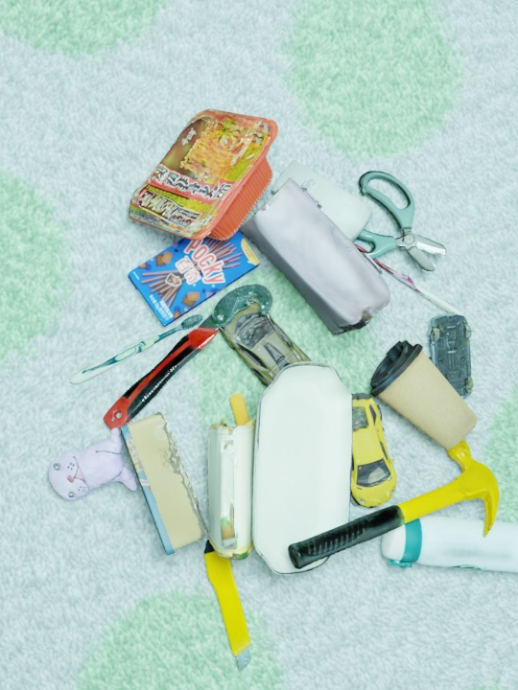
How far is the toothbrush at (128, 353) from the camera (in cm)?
114.8
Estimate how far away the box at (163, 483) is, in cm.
109.9
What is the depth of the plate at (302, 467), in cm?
110.3
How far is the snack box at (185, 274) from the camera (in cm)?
116.6
